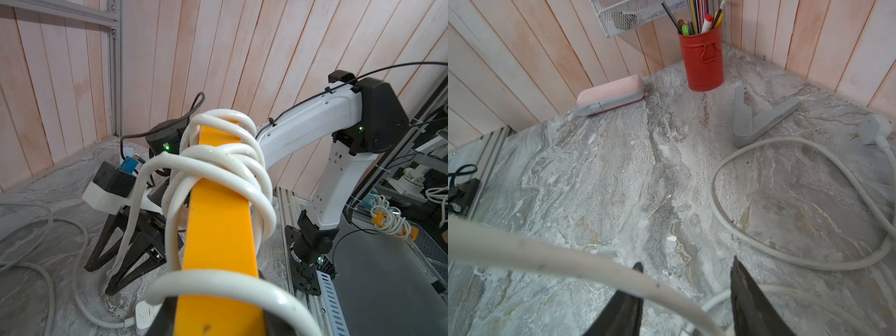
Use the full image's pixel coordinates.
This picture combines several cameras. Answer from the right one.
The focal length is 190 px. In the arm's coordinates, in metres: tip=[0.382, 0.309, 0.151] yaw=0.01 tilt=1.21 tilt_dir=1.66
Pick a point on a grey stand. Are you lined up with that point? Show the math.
Grey stand: at (758, 119)
Going straight down, the gripper lands at: (714, 312)
Error right in the image: about 0.098 m
Error up in the image: about 0.247 m
Image right, in the arm's axes = (cos(yaw), sin(yaw)) = (cos(0.01), sin(0.01)) = (1.000, 0.010)
Image up, in the arm's axes = (-sin(yaw), cos(yaw)) = (-0.010, 1.000)
Move = error right * image right + error up * image up = 0.098 * (1.000, 0.010) + 0.247 * (-0.010, 1.000) = (0.096, 0.248) m
Goal = tip + move = (0.382, 0.309) + (0.096, 0.248) = (0.478, 0.557) m
Distance to move = sqrt(0.096^2 + 0.248^2) = 0.266 m
Lined up (within 0.02 m)? 0.266 >= 0.02, so no
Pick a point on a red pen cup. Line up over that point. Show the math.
Red pen cup: at (704, 58)
Going straight down, the gripper lands at: (714, 312)
Error right in the image: about 0.017 m (measured parallel to the ground, though from here the point appears left of the landing spot)
Error up in the image: about 0.405 m
Image right, in the arm's axes = (cos(yaw), sin(yaw)) = (cos(0.01), sin(0.01)) = (1.000, 0.010)
Image up, in the arm's axes = (-sin(yaw), cos(yaw)) = (-0.010, 1.000)
Move = error right * image right + error up * image up = 0.017 * (1.000, 0.010) + 0.405 * (-0.010, 1.000) = (0.013, 0.405) m
Goal = tip + move = (0.382, 0.309) + (0.013, 0.405) = (0.395, 0.714) m
Distance to move = sqrt(0.013^2 + 0.405^2) = 0.405 m
Lined up before moving (within 0.02 m)? 0.405 >= 0.02, so no
